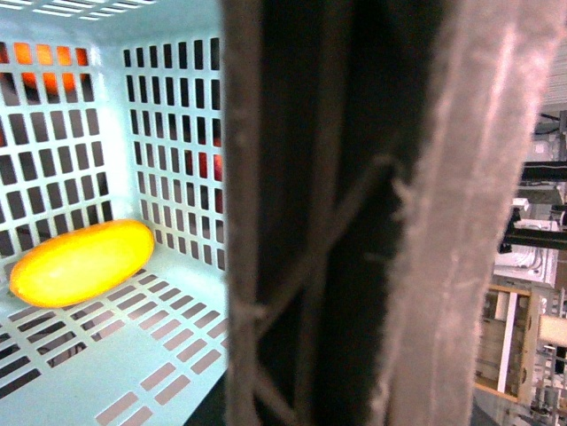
(1) Depth to the basket handle at 188,151, please.
[A] 29 cm
[B] 62 cm
Solution: [A] 29 cm
(2) What's the as-the-crow-flies distance from the point at 27,206 to the basket handle at 188,151?
[A] 13 cm
[B] 29 cm
Solution: [A] 13 cm
(3) Give the depth of the point at 93,246 relative to the camera.
[A] 29 cm
[B] 51 cm
Solution: [A] 29 cm
(4) How far away from the viewer does the point at 151,229 sit?
[A] 35 cm
[B] 22 cm
Solution: [A] 35 cm
(5) Checking: how far is the point at 84,47 from my camera right now?
[A] 19 cm
[B] 29 cm
Solution: [B] 29 cm
(6) Estimate how far from the lens the point at 45,145 is.
[A] 28 cm
[B] 19 cm
Solution: [A] 28 cm
(7) distance camera the point at 108,354
[A] 12 cm
[B] 25 cm
Solution: [B] 25 cm
(8) Any idea how far the point at 45,145 is from the point at 80,16?
[A] 5 cm
[B] 15 cm
[C] 10 cm
[D] 7 cm
Solution: [C] 10 cm
